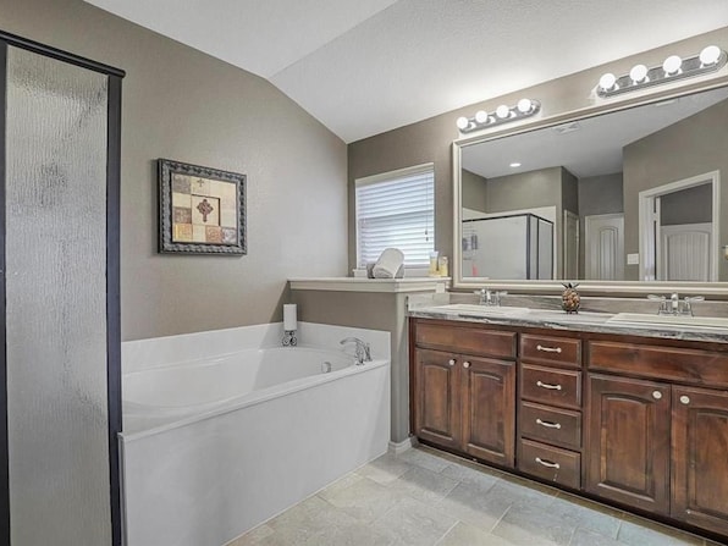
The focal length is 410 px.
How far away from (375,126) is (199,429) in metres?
2.75

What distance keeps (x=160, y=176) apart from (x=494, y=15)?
2191 mm

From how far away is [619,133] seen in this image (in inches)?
96.4

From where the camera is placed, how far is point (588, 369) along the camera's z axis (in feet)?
6.73

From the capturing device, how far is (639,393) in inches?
74.8

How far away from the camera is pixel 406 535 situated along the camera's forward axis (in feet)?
6.08

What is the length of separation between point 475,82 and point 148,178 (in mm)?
2243

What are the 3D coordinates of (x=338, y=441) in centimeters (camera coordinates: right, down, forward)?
(-14, 96, 235)

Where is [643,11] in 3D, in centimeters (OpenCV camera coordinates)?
(143, -134, 212)

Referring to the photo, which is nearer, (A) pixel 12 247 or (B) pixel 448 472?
(A) pixel 12 247

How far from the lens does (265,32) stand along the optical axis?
8.68 ft

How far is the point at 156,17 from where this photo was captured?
8.11 ft

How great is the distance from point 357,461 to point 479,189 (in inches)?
79.7

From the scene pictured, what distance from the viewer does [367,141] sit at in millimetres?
3748

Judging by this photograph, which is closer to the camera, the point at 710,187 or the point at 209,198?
the point at 710,187

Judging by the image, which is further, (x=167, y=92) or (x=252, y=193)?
(x=252, y=193)

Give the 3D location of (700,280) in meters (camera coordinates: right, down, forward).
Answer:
(1.79, 0.04, 2.20)

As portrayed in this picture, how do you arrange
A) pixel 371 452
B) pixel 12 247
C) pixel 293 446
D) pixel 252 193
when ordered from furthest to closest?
pixel 252 193 → pixel 371 452 → pixel 293 446 → pixel 12 247

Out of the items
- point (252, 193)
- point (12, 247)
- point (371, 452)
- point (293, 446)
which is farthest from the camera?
point (252, 193)

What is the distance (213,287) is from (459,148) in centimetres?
207

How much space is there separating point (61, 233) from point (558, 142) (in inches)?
107

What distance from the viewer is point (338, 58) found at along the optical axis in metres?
2.85

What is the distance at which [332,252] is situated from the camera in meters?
3.79
